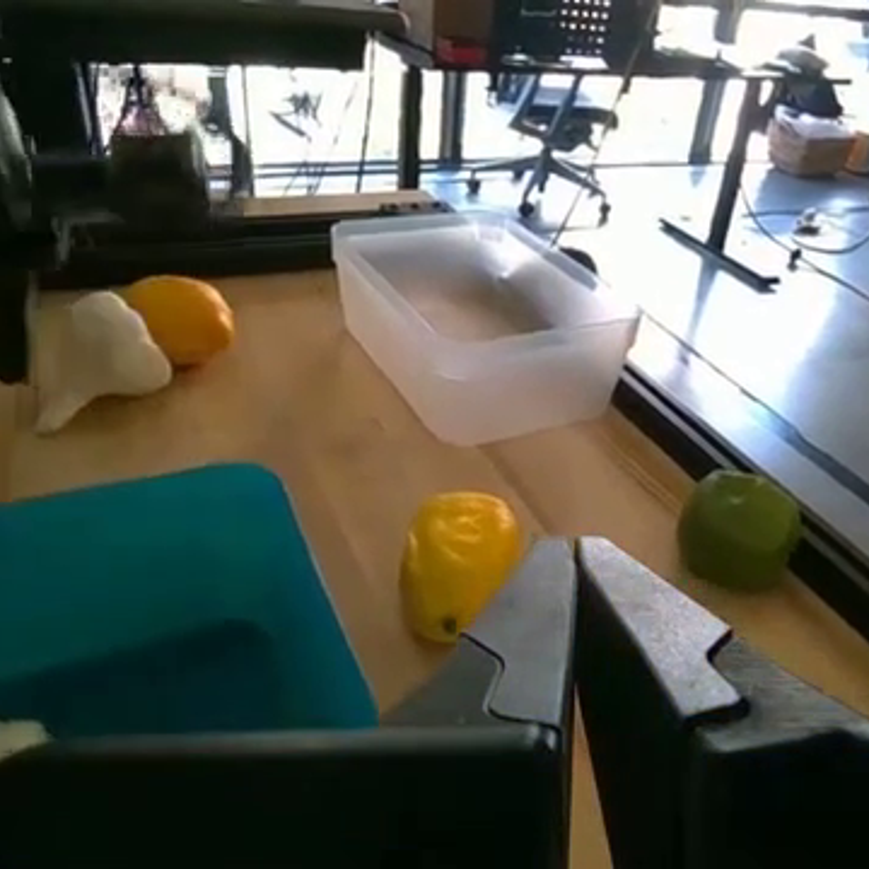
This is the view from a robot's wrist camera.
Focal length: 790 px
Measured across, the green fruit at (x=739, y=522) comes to 5 cm.
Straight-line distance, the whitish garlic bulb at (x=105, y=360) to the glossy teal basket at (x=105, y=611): 18 cm.
